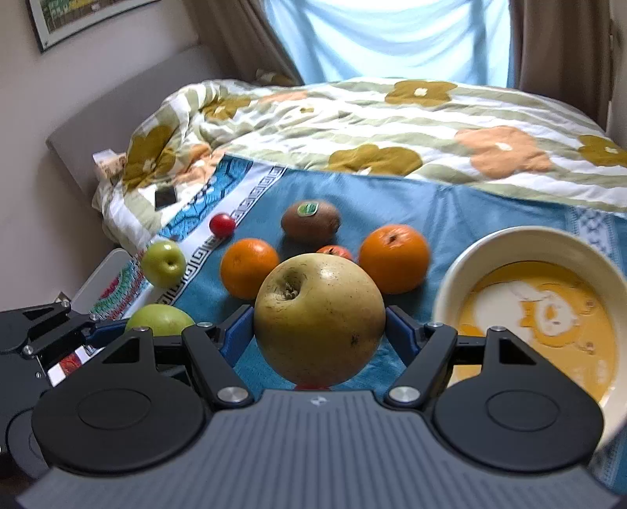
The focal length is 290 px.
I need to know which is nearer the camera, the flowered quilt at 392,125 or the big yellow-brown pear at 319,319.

big yellow-brown pear

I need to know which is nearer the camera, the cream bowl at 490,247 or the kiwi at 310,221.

cream bowl

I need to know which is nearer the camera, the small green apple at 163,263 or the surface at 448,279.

surface at 448,279

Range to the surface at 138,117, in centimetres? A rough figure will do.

113

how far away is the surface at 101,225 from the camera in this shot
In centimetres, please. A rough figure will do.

111

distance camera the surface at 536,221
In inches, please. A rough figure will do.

10

